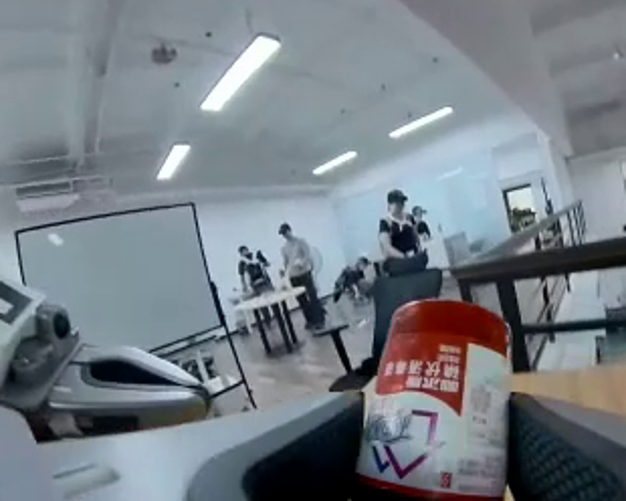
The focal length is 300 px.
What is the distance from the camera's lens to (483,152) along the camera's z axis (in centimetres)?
471.2

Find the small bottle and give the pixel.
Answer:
[437, 403]

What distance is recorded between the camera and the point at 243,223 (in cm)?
670.8

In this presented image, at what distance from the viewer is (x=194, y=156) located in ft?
20.589

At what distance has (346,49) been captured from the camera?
12.302 ft

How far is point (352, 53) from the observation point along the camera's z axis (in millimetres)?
3847

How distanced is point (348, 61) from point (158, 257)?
356.3 cm

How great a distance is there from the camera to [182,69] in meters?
3.681

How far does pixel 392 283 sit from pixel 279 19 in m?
3.111

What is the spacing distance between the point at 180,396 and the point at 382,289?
1.974 metres

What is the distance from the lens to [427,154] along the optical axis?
5.485 metres

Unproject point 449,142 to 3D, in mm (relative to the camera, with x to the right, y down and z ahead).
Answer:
(2426, -2086, 5151)

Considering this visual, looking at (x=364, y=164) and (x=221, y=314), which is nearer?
(x=221, y=314)

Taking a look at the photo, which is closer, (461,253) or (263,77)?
(461,253)

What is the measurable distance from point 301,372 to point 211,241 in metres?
3.633

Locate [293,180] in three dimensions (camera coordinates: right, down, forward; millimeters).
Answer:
(-465, -1557, 7129)

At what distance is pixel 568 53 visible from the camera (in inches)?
124.43

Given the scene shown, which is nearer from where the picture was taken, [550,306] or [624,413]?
[624,413]
